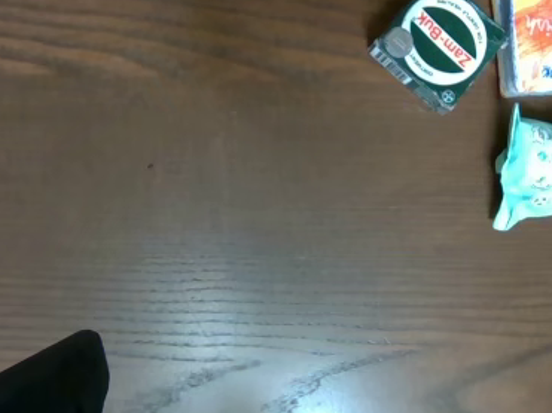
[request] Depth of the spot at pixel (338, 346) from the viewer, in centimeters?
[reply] About 32.4 centimeters.
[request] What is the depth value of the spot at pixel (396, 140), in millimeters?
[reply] About 312 millimeters.
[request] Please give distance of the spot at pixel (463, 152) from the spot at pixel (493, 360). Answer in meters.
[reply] About 0.149 meters.
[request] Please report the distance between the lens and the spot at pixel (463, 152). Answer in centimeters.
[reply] About 31.4 centimeters.
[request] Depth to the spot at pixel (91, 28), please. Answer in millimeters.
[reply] About 301 millimeters.
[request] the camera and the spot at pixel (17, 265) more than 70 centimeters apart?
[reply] No.
